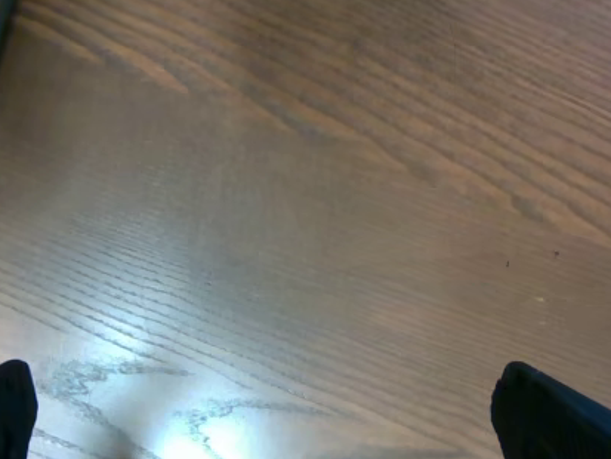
measured depth of the spot at pixel (190, 385) = 337 millimetres
camera-to-spot at pixel (272, 89) distance = 325 millimetres
closer: the spot at pixel (127, 79) or the spot at pixel (562, 351) = the spot at pixel (127, 79)
direct distance the spot at pixel (200, 313)–the spot at pixel (190, 385) = 53 millimetres
sensor-to-spot at pixel (28, 342) distance = 315 millimetres
estimated depth of the spot at pixel (200, 313) = 333 millimetres
range to the spot at pixel (67, 9) = 297 millimetres
the spot at pixel (28, 342)–the spot at pixel (272, 89) distance = 242 millimetres
